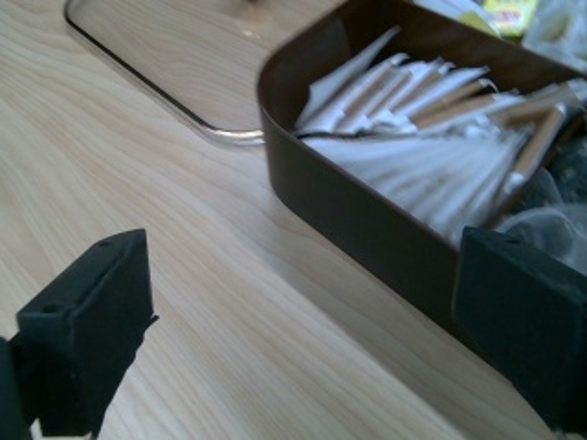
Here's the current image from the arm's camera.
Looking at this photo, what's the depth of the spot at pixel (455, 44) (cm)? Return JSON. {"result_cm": 22.4}
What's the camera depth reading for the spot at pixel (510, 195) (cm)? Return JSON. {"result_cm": 16.4}
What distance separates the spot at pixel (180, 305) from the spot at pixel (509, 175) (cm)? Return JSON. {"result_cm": 15.9}
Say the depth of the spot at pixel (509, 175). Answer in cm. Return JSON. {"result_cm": 16.8}
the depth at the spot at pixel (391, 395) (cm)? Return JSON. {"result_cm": 17.3}
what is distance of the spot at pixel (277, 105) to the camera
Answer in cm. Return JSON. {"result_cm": 20.1}
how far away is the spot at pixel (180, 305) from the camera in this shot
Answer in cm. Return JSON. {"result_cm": 19.6}
